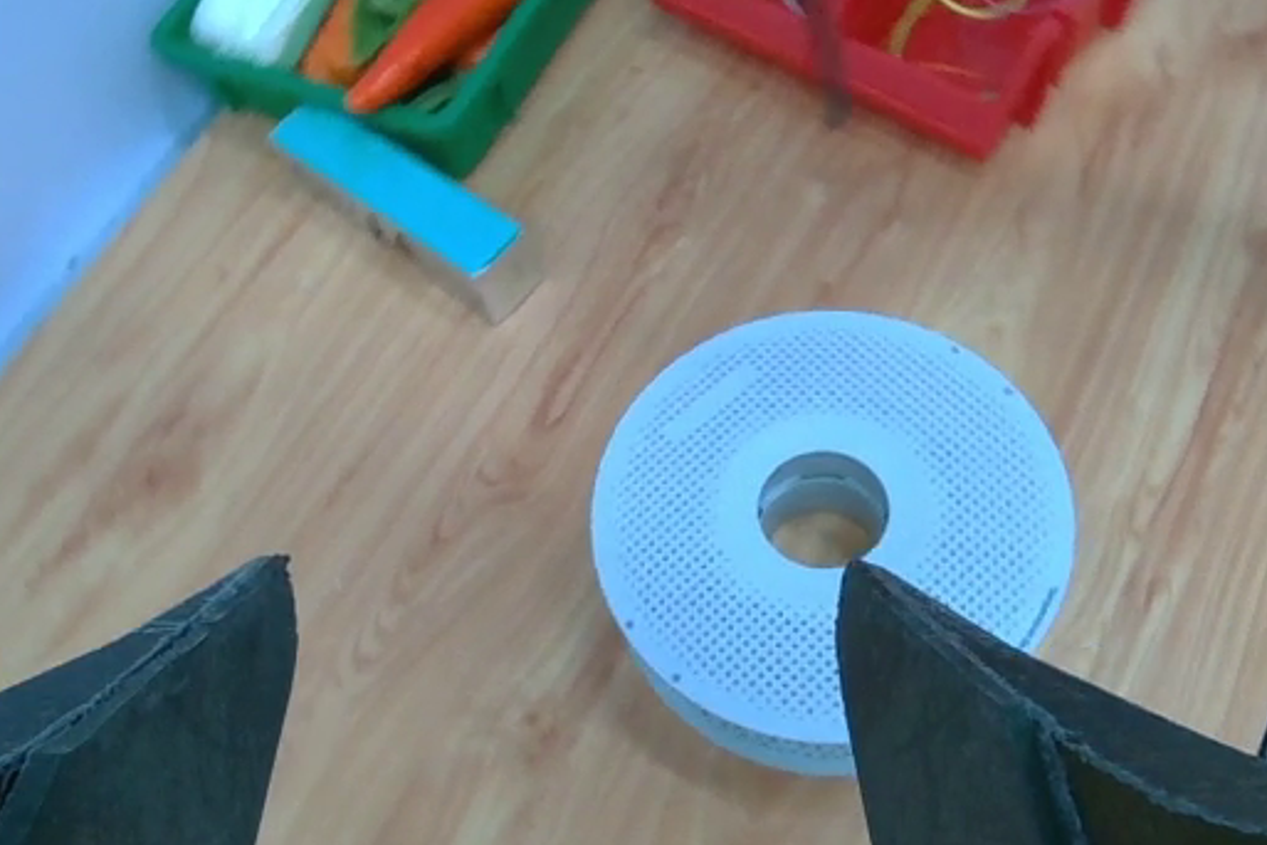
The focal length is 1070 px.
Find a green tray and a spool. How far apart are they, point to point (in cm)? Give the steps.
Green tray: at (450, 134), depth ≈ 61.8 cm
Spool: at (828, 413), depth ≈ 47.3 cm
Gap across the image ≈ 24.9 cm
Depth gap = 61.8 - 47.3 = 14.5 cm
Straight-line distance = sqrt(gap across the image^2 + depth gap^2) = sqrt(24.9^2 + 14.5^2) = 28.8 cm
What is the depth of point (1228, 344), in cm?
52.1
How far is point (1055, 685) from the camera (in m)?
0.102
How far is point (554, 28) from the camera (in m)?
0.684
